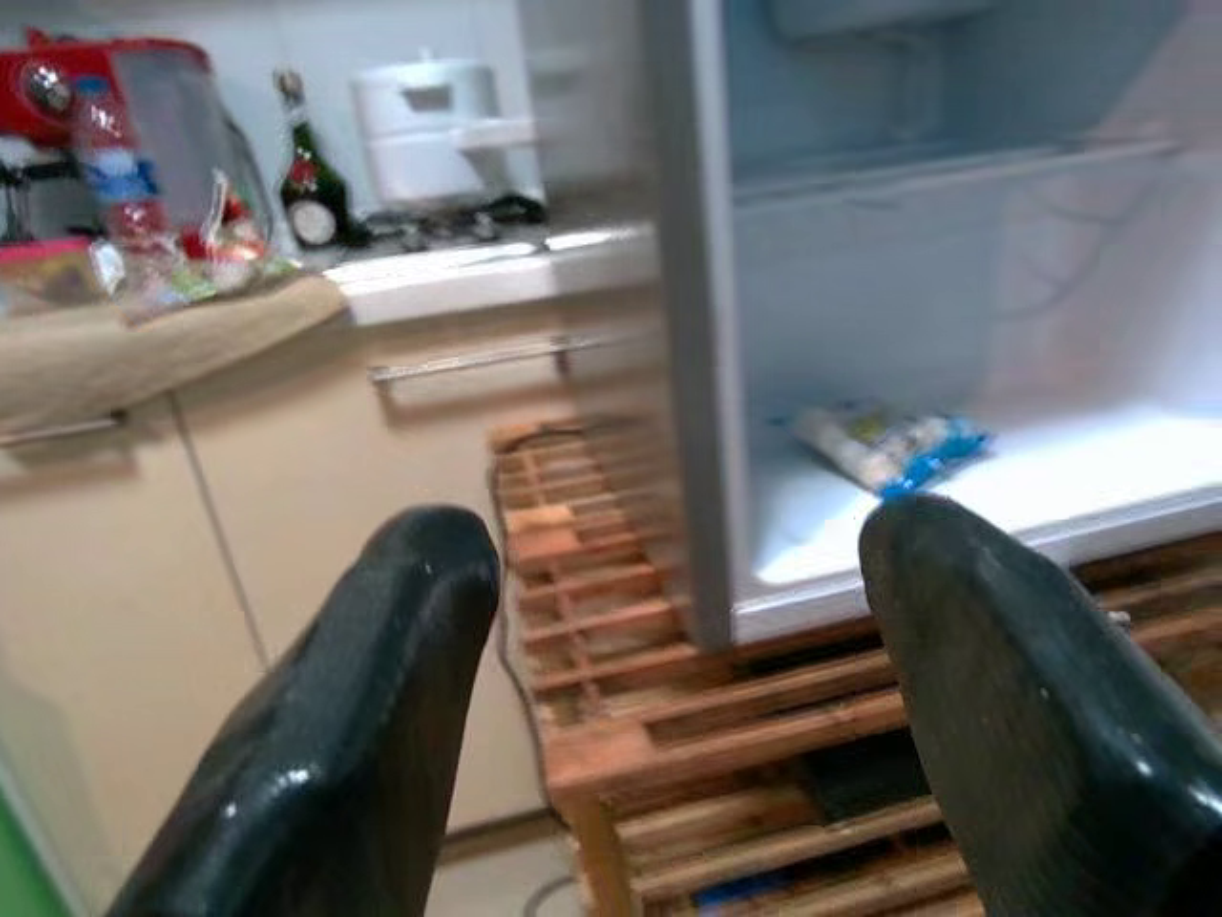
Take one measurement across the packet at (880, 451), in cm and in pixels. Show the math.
True size ~ 11.4 cm
Opposite edges: (797, 438), (966, 465)
Apparent size = sqrt((966 - 797)**2 + (465 - 438)**2) = 171 px
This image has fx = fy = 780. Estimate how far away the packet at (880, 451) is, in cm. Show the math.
Depth = focal length * true size / apparent size = 780 * 11.4 / 171 = 52.0 cm
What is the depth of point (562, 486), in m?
0.67
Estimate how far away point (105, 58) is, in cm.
80.5
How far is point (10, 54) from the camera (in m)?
0.81
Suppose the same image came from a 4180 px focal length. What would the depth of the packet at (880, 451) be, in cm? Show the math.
Depth = focal length * true size / apparent size = 4180 * 11.4 / 171 = 278.7 cm
